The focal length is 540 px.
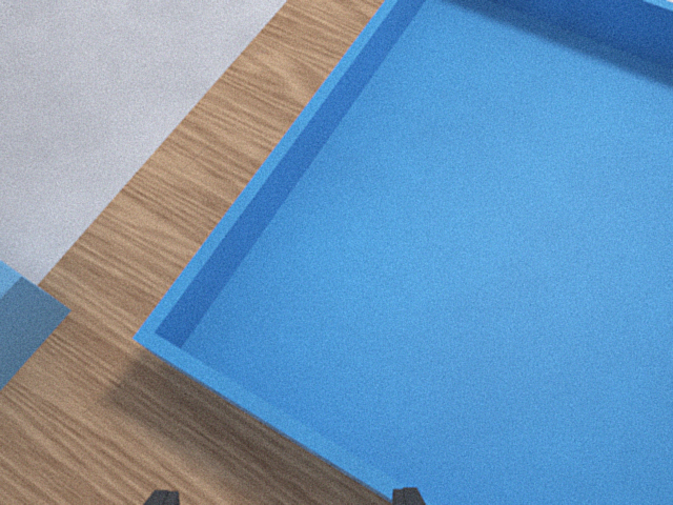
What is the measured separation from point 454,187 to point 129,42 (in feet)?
0.568

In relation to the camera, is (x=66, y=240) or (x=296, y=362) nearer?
(x=296, y=362)

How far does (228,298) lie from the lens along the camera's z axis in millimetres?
203

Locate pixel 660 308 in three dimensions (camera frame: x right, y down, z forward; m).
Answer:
(0.120, 0.021, 0.199)

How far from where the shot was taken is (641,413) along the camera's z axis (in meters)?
0.183

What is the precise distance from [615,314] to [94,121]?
0.233 metres

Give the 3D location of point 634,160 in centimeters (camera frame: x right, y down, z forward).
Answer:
(12.5, -3.9, 22.6)

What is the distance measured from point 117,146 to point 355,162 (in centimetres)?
10.6

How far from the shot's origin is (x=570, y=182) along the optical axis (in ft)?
0.727

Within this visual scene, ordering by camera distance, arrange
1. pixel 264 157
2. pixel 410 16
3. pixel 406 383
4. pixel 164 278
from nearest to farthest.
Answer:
1. pixel 406 383
2. pixel 164 278
3. pixel 264 157
4. pixel 410 16

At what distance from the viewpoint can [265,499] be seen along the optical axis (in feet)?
0.580

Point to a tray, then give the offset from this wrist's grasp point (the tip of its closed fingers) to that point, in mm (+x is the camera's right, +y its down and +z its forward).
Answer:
(460, 260), offset (59, -54, 85)

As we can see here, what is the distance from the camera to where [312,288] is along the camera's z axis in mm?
204

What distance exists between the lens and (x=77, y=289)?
208mm

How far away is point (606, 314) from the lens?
19.8 centimetres

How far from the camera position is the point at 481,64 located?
248 mm

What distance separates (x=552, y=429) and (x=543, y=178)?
0.100 m

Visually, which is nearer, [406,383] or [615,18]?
[406,383]
